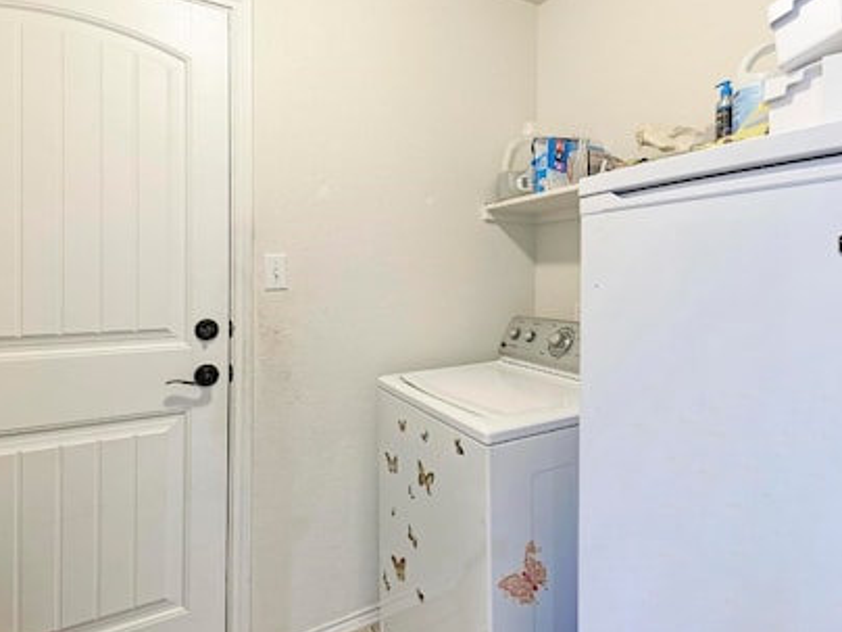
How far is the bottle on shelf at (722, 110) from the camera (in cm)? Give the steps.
Edges: (724, 79), (722, 139)
Physical span ≈ 13.3 cm
Span in pixels = √((724 - 722)² + (139 - 79)²) = 60 px
Focal length ≈ 500 px
Depth = focal length × physical span / span in pixels = 500 × 13.3 / 60 = 110.8 cm
